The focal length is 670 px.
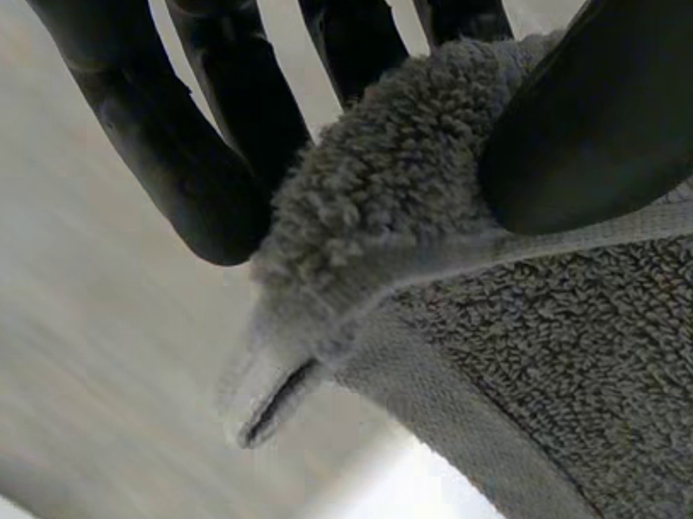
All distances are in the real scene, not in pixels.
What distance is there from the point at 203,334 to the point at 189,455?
0.349 feet

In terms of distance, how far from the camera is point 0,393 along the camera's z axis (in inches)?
21.31

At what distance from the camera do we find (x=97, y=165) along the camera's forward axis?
0.515 m

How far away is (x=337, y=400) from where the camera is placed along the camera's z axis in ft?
1.908

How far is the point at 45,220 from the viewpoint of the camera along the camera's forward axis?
20.41 inches

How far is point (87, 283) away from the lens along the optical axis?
1.747 ft

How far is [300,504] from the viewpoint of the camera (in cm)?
59.6

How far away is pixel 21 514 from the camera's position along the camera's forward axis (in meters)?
0.543

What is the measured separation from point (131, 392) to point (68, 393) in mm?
47

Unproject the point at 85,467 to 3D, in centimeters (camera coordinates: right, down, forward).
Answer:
(-20.9, 16.9, 56.2)

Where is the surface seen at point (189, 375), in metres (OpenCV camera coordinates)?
(-0.126, 0.095, 0.559)

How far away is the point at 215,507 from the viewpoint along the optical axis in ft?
1.920

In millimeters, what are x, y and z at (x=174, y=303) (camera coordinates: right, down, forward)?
(-135, 35, 545)

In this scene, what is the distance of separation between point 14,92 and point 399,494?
42.0cm

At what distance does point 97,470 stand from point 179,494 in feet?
0.224

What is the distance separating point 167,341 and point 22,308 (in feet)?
0.352

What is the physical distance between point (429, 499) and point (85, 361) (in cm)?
28.9

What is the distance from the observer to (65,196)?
1.696 feet
